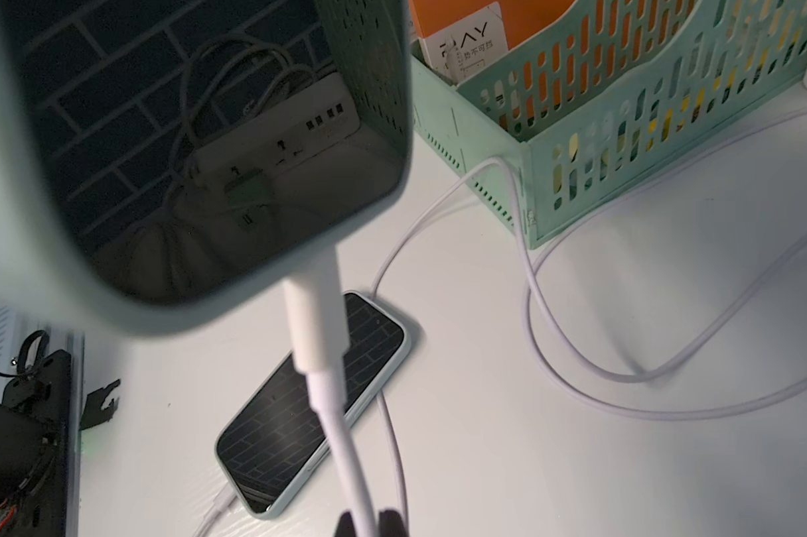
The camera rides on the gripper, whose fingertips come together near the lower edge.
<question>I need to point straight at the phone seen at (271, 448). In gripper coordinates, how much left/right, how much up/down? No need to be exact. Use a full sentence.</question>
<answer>In the gripper's frame, pointing the fingers straight at the phone seen at (271, 448) calls for a shift of 0.06 metres to the left and 0.14 metres down.</answer>
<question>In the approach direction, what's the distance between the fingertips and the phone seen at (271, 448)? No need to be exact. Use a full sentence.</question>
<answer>The approach-axis offset between the TCP and the phone seen at (271, 448) is 0.16 metres.</answer>
